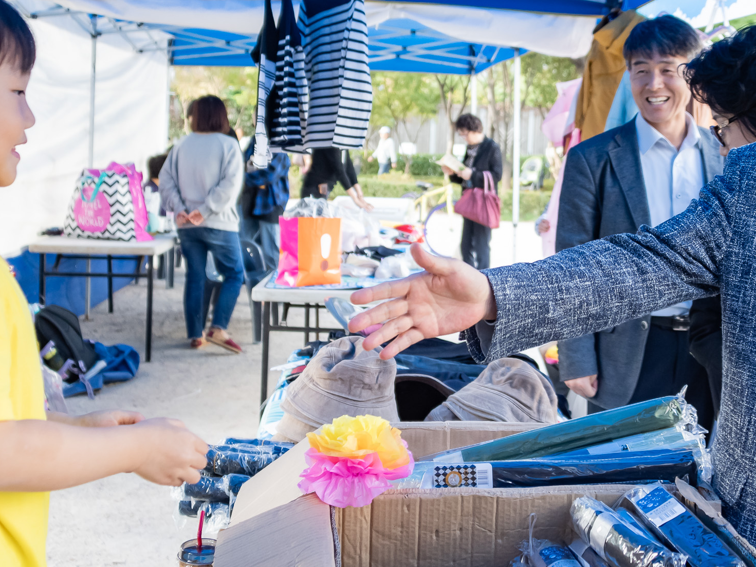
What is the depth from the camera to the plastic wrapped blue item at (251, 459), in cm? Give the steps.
Edge pixels: (207, 452), (285, 451)
True span parallel to the image plane ≈ 15.8 cm
Span in pixels = sqrt((285 - 207)^2 + (452 - 451)^2) = 78 px
Focal length ≈ 830 px
Distance from the camera = focal length * true span / span in pixels = 830 * 15.8 / 78 = 168.1 cm
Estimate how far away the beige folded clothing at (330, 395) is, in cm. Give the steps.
Edge pixels: (281, 403), (396, 403)
True span parallel to the image plane ≈ 28.8 cm
Span in pixels = 396 - 281 = 115 px
Distance from the camera = focal length * true span / span in pixels = 830 * 28.8 / 115 = 207.9 cm
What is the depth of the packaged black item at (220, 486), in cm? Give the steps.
Edge pixels: (183, 496), (249, 477)
True span parallel to the image plane ≈ 13.5 cm
Span in pixels = sqrt((249 - 183)^2 + (496 - 477)^2) = 69 px
Distance from the camera = focal length * true span / span in pixels = 830 * 13.5 / 69 = 162.4 cm
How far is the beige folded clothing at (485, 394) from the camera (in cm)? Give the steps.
Edge pixels: (426, 416), (560, 420)
True span parallel to the image plane ≈ 36.6 cm
Span in pixels = sqrt((560 - 426)^2 + (420 - 416)^2) = 134 px
Distance from the camera = focal length * true span / span in pixels = 830 * 36.6 / 134 = 226.7 cm
